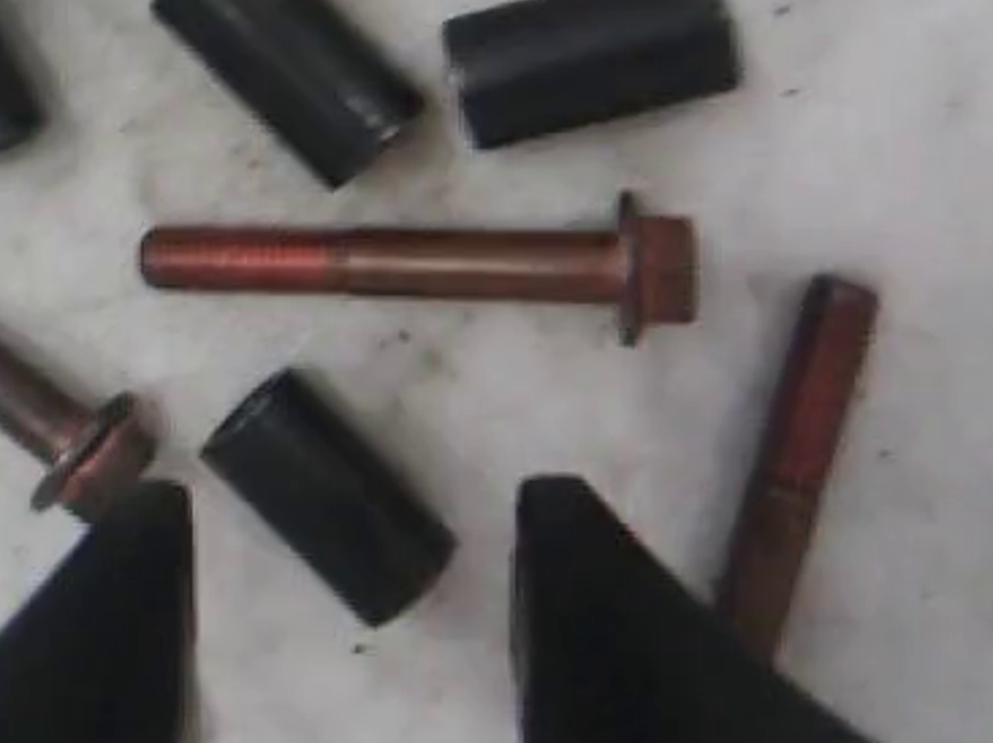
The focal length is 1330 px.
required jaw opening for the short black cylindrical sleeve @ (324, 494): 0.7 inches
the short black cylindrical sleeve @ (324, 494) tip-to-tip length: 1.4 inches
